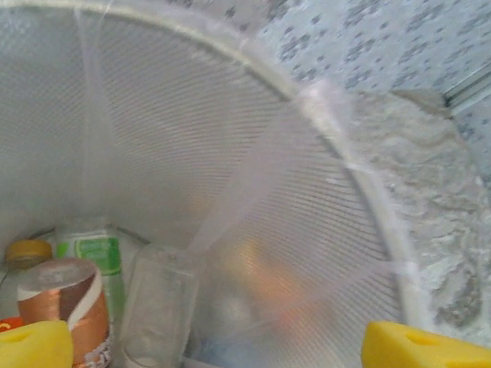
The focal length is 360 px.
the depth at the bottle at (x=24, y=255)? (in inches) 13.1 in
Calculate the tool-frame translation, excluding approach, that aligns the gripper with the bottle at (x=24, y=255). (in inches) Left by 7.0 in; down by 4.4 in
